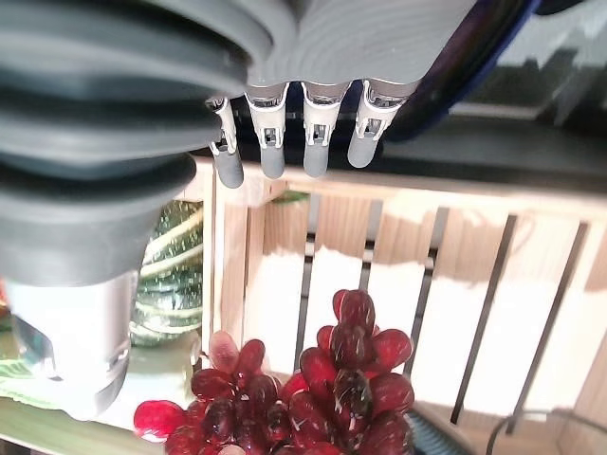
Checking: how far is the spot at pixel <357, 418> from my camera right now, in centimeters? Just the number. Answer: 15.5
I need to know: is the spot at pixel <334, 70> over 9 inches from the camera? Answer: no
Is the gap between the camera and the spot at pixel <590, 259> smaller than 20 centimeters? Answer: no
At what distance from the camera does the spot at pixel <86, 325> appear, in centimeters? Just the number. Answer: 6.5
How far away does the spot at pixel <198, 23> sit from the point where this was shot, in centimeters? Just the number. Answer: 5.0
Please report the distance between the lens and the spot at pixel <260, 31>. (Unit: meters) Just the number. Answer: 0.064
